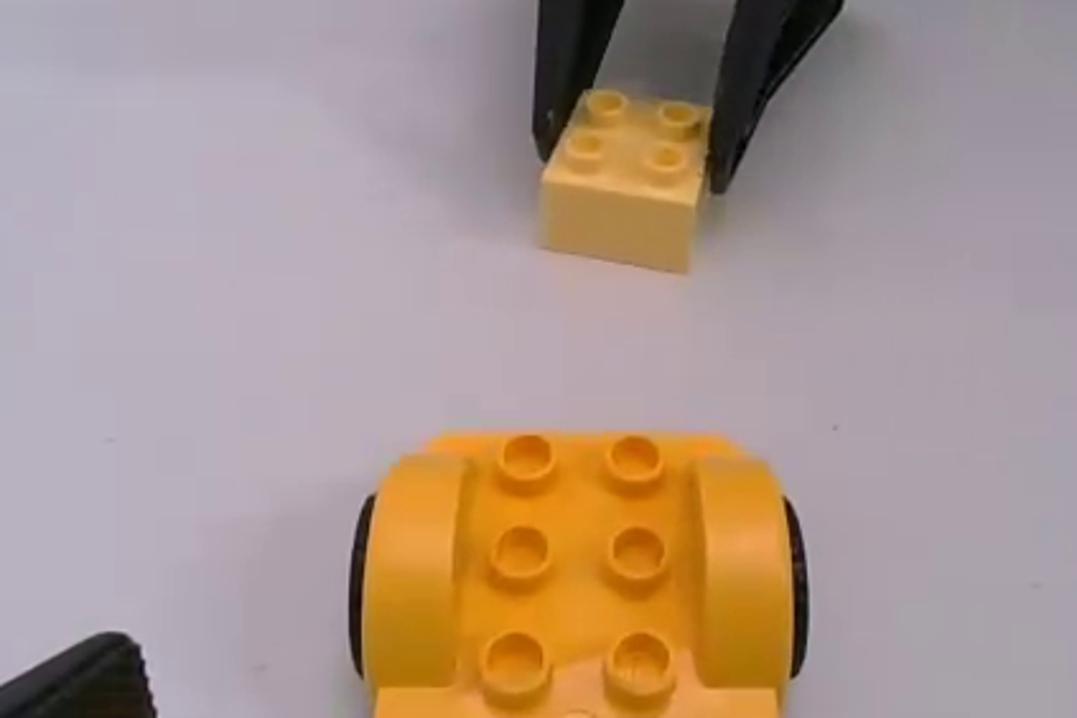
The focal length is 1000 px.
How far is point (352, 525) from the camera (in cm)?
16.7
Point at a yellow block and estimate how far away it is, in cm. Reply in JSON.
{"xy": [622, 184], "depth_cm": 20.1}
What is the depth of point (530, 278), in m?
0.211
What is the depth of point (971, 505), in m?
0.176
